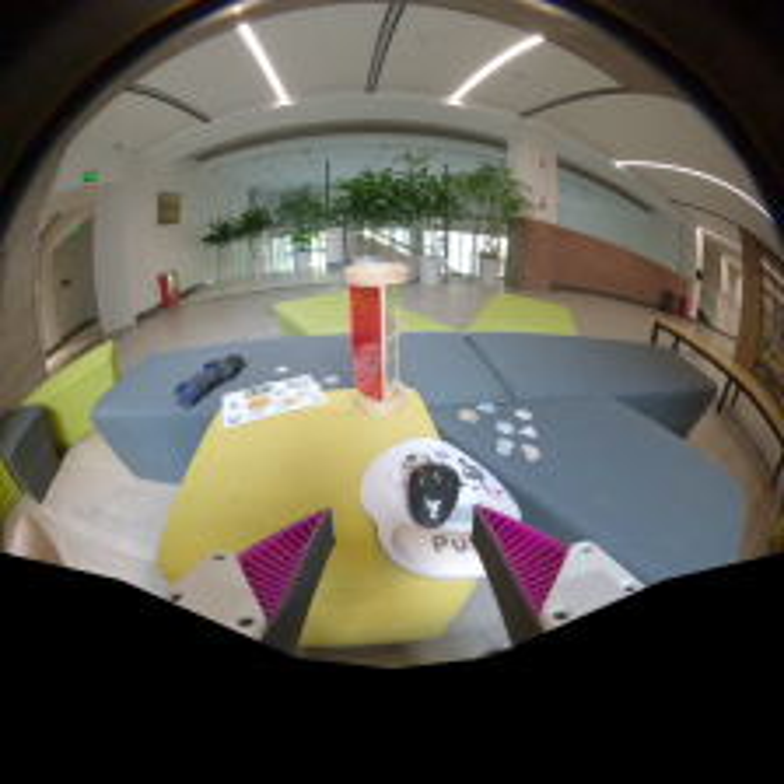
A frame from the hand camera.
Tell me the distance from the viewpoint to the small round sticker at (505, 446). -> Maybe 53.2 cm.
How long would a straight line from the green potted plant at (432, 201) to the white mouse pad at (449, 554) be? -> It's about 416.0 cm.
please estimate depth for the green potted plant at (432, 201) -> Close to 344.1 cm.
